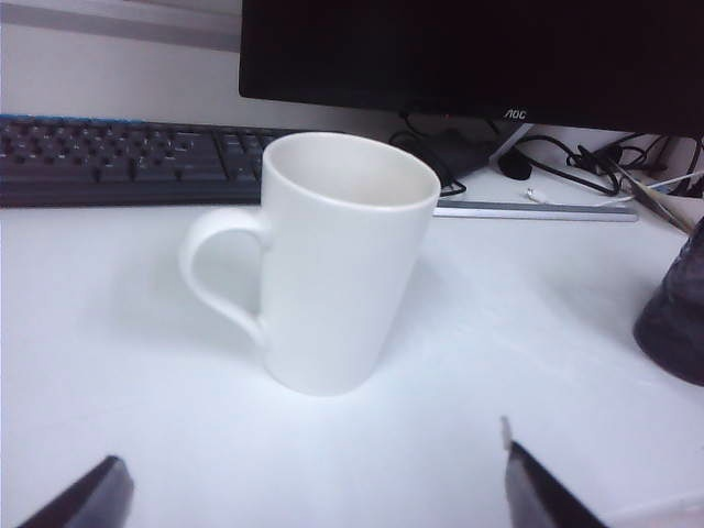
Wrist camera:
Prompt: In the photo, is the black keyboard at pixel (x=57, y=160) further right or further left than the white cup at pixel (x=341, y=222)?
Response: Left

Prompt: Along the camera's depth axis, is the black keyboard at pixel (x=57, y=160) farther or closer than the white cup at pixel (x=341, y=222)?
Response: Farther

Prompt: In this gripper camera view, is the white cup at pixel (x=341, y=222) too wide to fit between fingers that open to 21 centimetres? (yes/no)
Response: No

